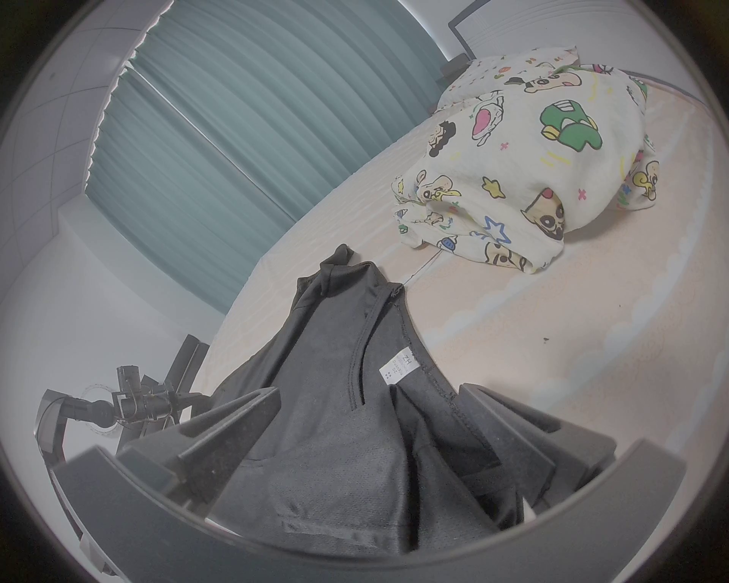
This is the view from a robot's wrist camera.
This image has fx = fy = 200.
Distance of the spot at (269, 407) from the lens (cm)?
7.7 centimetres
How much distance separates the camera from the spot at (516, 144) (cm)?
9.6 centimetres
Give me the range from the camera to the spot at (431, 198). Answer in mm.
181 millimetres
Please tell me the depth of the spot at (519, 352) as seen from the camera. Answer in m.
0.103 metres
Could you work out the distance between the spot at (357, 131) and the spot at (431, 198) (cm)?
143.3 centimetres
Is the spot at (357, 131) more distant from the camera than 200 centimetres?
no
